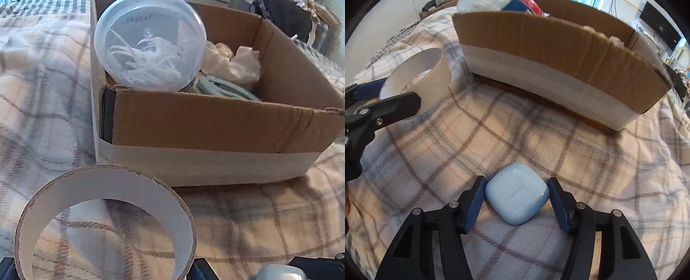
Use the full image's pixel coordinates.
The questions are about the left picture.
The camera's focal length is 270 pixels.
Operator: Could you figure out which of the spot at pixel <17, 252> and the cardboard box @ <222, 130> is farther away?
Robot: The cardboard box @ <222, 130>
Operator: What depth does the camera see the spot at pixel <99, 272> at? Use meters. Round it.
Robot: Around 0.14 m
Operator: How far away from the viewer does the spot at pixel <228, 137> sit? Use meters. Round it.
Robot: Around 0.18 m
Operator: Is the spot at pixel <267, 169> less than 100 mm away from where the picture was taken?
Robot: No
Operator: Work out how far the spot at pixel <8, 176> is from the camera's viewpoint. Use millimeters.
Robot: Around 158 mm
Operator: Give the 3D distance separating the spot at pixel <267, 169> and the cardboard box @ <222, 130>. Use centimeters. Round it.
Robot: Around 7 cm
